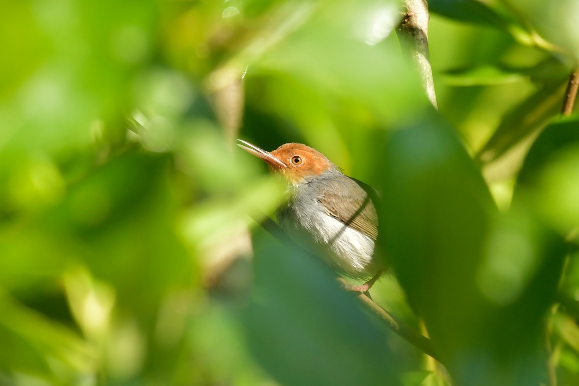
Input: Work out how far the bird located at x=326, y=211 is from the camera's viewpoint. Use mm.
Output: 300
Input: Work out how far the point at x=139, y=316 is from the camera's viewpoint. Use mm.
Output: 135
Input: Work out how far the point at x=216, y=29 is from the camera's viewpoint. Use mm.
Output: 138
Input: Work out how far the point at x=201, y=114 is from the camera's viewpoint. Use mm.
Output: 133
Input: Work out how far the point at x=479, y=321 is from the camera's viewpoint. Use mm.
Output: 136
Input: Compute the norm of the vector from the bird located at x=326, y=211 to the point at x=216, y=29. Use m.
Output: 0.166
